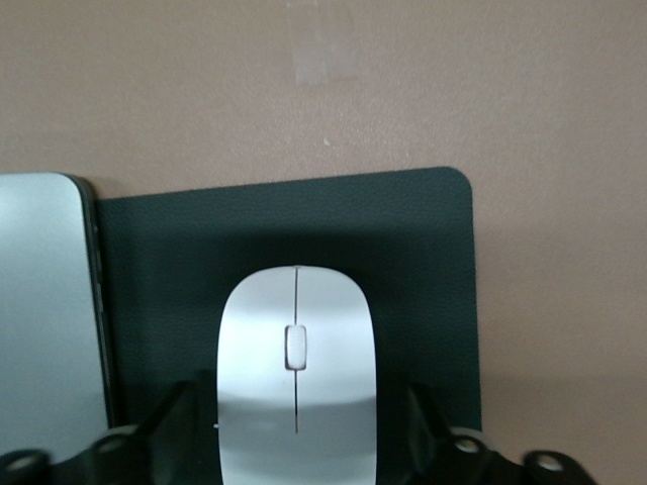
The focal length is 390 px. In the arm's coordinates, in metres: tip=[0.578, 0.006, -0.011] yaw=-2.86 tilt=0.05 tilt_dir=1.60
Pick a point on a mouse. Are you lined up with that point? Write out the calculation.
Mouse: at (297, 384)
Where the gripper would land: (302, 394)
Error right in the picture ≈ 0.001 m
Error up in the picture ≈ 0.018 m
Picture right, in the arm's axes = (cos(yaw), sin(yaw)) = (cos(-2.86), sin(-2.86)) = (-0.961, -0.278)
Picture up, in the arm's axes = (-sin(yaw), cos(yaw)) = (0.278, -0.961)
Move = error right · picture right + error up · picture up = 0.001 · (-0.961, -0.278) + 0.018 · (0.278, -0.961) = (0.004, -0.018) m
Goal = tip + move = (0.578, 0.006) + (0.004, -0.018) = (0.582, -0.012) m
Length of the move = √(0.004² + (-0.018)²) = 0.018 m
Lined up (within 0.02 m)? 0.018 < 0.02, so yes
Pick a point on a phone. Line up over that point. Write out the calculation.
Phone: at (57, 373)
Where the gripper would land: (302, 394)
Error right in the picture ≈ -0.092 m
Error up in the picture ≈ 0.018 m
Picture right, in the arm's axes = (cos(yaw), sin(yaw)) = (cos(-2.86), sin(-2.86)) = (-0.961, -0.278)
Picture up, in the arm's axes = (-sin(yaw), cos(yaw)) = (0.278, -0.961)
Move = error right · picture right + error up · picture up = -0.092 · (-0.961, -0.278) + 0.018 · (0.278, -0.961) = (0.093, 0.008) m
Goal = tip + move = (0.578, 0.006) + (0.093, 0.008) = (0.671, 0.014) m
Length of the move = √(0.093² + 0.008²) = 0.093 m
Already lined up (within 0.02 m)? 0.093 ≥ 0.02, so no
